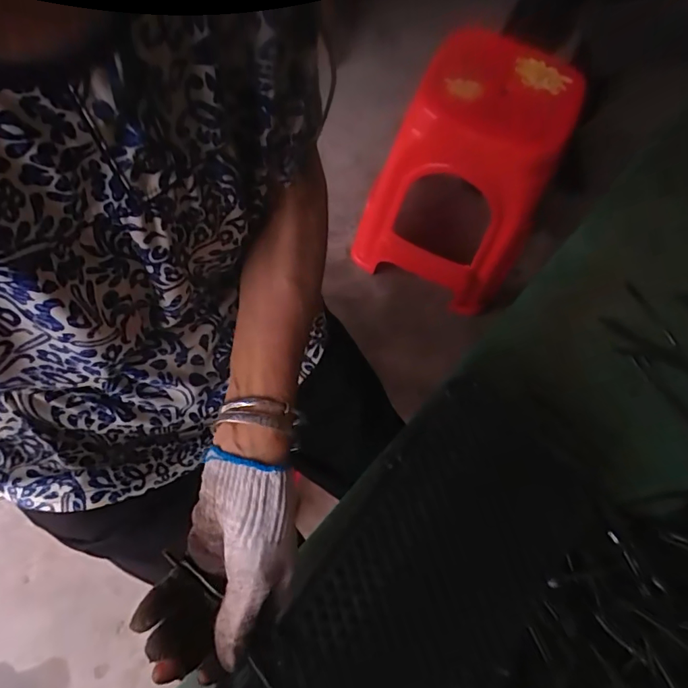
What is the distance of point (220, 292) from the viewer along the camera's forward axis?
412 mm

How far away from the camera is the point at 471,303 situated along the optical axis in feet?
3.731

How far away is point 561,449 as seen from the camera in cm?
46.0

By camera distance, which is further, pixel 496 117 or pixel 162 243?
pixel 496 117

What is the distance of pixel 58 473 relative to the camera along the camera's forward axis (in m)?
0.430

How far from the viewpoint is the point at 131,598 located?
35.84 inches

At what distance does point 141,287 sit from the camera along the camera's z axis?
0.327 m

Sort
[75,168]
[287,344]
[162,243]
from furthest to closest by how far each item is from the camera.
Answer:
[287,344]
[162,243]
[75,168]

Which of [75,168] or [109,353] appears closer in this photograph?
[75,168]

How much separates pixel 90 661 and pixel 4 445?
0.681m

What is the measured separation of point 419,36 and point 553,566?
1715 millimetres

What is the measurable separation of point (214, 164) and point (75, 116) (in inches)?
3.55

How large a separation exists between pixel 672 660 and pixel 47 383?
0.531 metres

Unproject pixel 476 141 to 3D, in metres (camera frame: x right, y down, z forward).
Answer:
(0.244, -0.372, 0.862)

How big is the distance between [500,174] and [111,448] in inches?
30.03

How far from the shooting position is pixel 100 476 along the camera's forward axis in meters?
0.438

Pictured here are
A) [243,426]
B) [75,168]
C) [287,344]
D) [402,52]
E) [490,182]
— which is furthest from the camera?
[402,52]

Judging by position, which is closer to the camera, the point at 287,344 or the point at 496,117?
the point at 287,344

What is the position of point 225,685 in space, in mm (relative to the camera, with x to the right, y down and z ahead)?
(-75, 215, 295)

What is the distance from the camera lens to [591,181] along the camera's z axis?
114.9 centimetres

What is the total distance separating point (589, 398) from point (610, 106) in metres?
0.922

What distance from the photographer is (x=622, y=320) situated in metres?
0.556

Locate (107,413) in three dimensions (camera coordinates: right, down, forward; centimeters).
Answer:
(-19.9, 5.8, 39.4)
